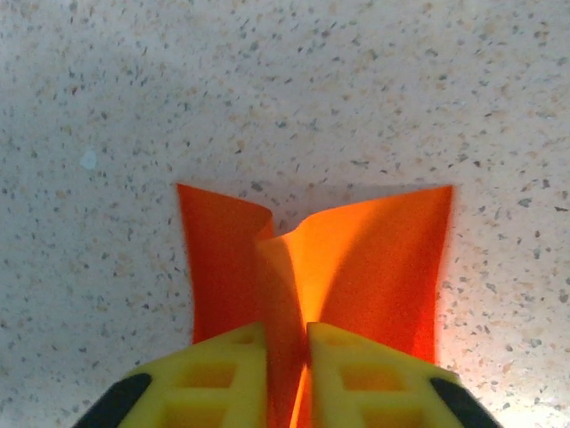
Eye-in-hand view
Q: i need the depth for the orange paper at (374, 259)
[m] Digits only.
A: 0.124
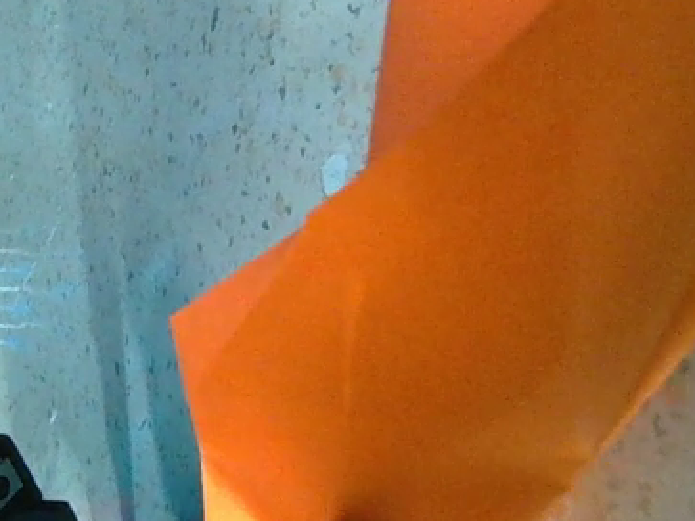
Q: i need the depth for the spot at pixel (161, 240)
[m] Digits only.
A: 0.196
